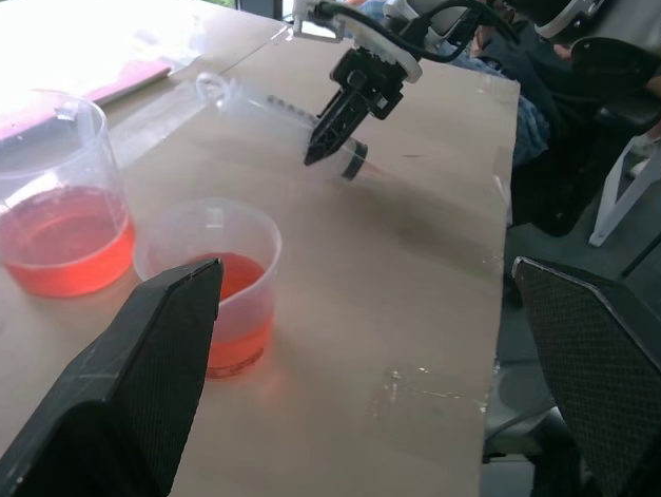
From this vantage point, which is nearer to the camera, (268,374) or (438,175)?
(268,374)

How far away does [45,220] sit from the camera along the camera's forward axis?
268mm

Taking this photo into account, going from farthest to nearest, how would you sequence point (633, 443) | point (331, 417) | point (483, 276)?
point (483, 276) → point (331, 417) → point (633, 443)

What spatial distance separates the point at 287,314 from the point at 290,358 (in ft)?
0.11

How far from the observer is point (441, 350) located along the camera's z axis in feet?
0.90

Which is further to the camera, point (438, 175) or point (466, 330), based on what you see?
point (438, 175)

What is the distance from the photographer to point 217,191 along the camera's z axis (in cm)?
36.9

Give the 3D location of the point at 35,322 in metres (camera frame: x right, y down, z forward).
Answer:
(-0.193, 0.048, 0.265)

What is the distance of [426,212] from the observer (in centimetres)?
37.3

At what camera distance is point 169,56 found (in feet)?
1.76

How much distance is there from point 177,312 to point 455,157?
16.33 inches

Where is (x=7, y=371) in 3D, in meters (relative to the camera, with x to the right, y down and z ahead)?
(-0.191, 0.073, 0.240)

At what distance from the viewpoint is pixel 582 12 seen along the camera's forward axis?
0.29 m

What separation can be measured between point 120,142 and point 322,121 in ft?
0.69

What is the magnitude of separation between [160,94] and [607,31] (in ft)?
1.47

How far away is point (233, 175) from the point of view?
386 millimetres

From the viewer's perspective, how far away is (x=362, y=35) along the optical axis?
0.31 meters

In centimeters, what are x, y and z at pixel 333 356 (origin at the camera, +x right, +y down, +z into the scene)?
(0.2, 6.9, 26.5)

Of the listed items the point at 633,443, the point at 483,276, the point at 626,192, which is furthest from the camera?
the point at 626,192

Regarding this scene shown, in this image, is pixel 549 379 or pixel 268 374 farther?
pixel 268 374

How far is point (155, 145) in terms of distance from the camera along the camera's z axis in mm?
415

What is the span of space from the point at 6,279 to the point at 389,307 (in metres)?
0.27

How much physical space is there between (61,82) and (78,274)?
1.046ft
